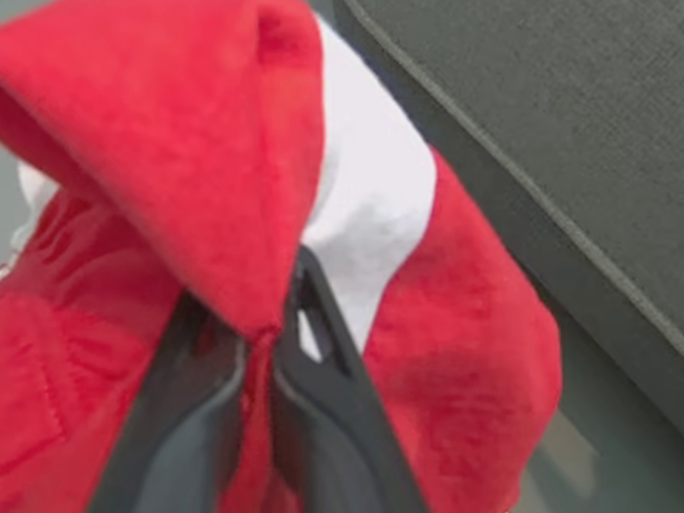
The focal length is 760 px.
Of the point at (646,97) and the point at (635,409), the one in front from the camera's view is the point at (646,97).
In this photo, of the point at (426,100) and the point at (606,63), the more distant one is the point at (426,100).
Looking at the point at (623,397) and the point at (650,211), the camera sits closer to the point at (650,211).
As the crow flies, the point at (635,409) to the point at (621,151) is 22.1 cm.
